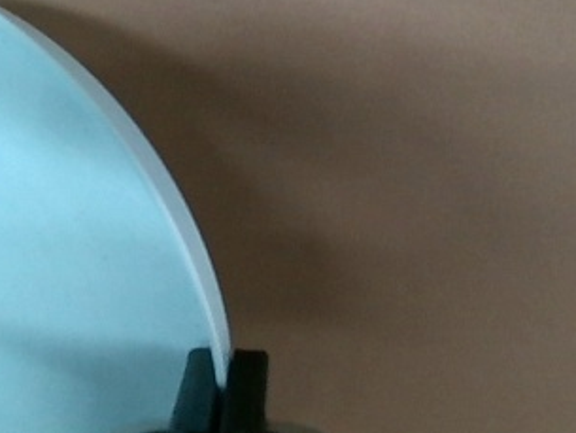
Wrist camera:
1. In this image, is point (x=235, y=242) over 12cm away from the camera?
yes
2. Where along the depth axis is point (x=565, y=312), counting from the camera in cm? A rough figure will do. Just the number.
25
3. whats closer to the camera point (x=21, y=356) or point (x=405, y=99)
point (x=21, y=356)
